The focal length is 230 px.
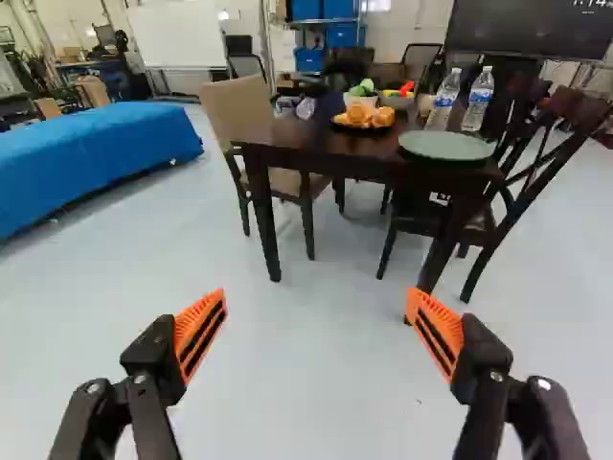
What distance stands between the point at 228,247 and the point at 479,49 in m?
3.820

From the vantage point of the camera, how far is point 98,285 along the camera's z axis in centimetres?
115.1

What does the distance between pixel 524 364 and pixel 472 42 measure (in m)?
3.697

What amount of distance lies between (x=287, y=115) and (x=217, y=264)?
0.842 meters

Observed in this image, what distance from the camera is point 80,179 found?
1611 millimetres

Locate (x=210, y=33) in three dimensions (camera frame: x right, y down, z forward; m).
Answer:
(-1.742, -3.387, 3.640)

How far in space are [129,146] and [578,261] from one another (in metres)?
3.166

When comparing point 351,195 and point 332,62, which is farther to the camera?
point 332,62

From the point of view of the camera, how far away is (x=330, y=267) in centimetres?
122.4

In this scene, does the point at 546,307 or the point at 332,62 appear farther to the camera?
the point at 332,62

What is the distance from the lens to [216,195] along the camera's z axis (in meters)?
1.839

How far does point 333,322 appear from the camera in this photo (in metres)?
0.989

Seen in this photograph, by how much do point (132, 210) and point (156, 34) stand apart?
14.353 feet

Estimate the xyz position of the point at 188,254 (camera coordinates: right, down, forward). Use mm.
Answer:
(-749, 84, 1326)

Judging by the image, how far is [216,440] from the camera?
2.302 ft

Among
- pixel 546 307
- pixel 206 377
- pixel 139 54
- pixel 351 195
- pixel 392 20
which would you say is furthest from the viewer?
pixel 139 54

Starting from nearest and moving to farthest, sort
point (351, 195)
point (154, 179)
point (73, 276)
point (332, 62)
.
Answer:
point (73, 276)
point (351, 195)
point (154, 179)
point (332, 62)

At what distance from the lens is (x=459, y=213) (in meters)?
0.630

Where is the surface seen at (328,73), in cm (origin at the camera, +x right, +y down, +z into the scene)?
(15.2, -223.3, 303.1)

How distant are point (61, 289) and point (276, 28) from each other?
160.45 inches

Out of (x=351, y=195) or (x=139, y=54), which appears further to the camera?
(x=139, y=54)

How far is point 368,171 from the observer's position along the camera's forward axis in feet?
2.081

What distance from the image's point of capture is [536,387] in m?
0.097
